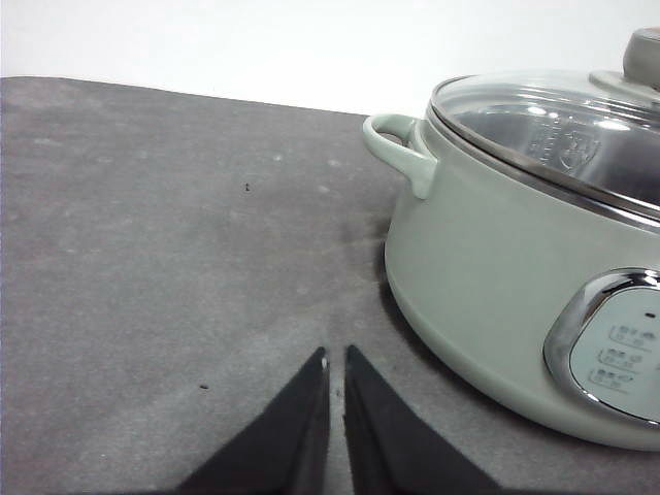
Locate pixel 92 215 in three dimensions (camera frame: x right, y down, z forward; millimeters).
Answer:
(-202, -26, 380)

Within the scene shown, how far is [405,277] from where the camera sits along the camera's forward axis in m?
0.285

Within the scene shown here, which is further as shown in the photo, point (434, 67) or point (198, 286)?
point (434, 67)

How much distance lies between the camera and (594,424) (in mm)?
224

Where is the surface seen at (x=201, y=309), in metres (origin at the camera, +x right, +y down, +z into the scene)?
(-0.092, 0.041, 0.306)

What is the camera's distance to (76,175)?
431 mm

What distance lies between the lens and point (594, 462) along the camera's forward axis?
0.249 m

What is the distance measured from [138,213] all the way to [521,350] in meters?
0.315

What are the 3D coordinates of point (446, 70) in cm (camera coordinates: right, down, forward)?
(15.6, -26.8, 71.4)

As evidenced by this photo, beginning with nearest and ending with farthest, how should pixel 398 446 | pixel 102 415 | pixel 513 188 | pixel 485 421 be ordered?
pixel 398 446 < pixel 513 188 < pixel 102 415 < pixel 485 421

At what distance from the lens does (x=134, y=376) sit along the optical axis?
0.832ft

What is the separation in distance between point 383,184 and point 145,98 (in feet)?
1.183

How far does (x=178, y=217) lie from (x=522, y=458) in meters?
0.309

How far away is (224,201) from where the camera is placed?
431 mm

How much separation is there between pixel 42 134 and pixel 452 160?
459 millimetres

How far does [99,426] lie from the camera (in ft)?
0.744

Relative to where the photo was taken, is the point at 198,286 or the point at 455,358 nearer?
the point at 455,358

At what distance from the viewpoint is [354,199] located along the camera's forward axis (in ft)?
1.554

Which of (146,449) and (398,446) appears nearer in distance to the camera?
(398,446)

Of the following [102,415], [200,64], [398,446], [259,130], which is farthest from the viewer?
[200,64]

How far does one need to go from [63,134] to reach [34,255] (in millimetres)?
232

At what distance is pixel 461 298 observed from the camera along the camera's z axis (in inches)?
9.57

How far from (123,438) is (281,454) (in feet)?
0.591
